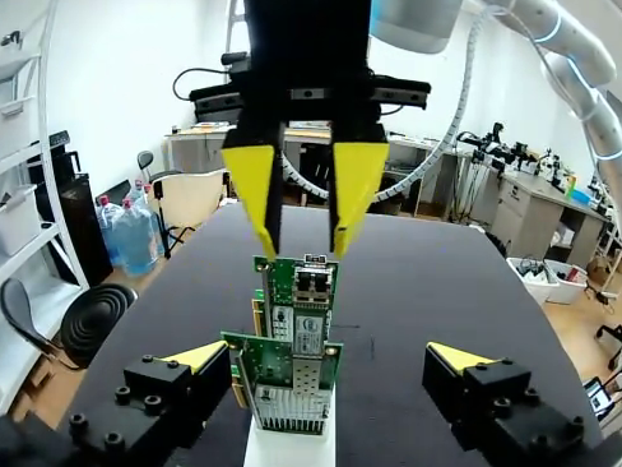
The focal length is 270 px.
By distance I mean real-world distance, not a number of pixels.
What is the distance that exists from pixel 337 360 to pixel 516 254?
6.711 feet

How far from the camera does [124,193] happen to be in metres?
1.909

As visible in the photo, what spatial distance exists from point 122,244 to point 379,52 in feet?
9.565

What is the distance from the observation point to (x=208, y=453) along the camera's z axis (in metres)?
0.169

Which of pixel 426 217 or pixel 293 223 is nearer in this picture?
pixel 293 223

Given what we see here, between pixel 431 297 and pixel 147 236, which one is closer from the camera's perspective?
pixel 431 297

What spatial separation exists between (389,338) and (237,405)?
0.655ft

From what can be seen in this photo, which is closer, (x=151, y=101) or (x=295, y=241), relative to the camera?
(x=295, y=241)

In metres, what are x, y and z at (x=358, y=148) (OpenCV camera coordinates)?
(0.023, -0.041, 0.124)

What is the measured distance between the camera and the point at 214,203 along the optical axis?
1427 millimetres

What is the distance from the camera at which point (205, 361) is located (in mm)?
83

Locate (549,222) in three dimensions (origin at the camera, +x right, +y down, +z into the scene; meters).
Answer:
(1.746, -0.112, 1.388)

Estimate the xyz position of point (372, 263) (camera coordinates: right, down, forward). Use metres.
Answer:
(0.109, 0.053, 0.463)

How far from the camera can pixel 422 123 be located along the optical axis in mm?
2530

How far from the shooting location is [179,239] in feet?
5.034

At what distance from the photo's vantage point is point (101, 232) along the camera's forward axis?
55.47 inches

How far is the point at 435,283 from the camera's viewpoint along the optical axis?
41.4 centimetres

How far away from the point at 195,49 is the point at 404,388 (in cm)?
356.9

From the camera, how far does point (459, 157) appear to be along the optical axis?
224.1 centimetres

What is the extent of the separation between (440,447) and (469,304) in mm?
251

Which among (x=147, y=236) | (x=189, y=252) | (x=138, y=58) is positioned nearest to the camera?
(x=189, y=252)

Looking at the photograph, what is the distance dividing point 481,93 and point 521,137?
2.238 ft

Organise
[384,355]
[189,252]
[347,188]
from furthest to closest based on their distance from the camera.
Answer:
1. [189,252]
2. [384,355]
3. [347,188]
